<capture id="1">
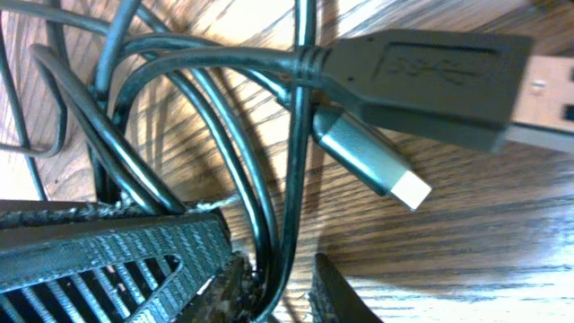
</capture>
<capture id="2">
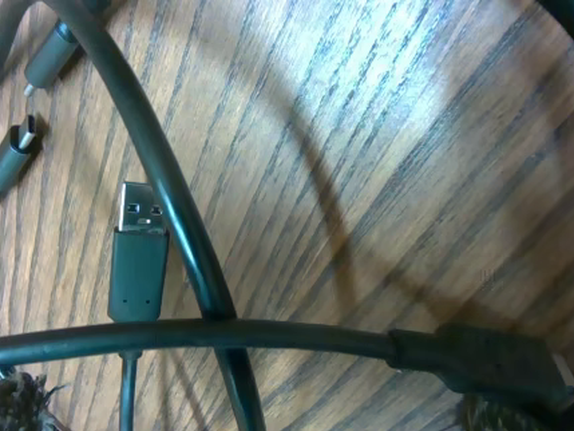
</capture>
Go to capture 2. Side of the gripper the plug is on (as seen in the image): left
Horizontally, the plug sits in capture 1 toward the right.
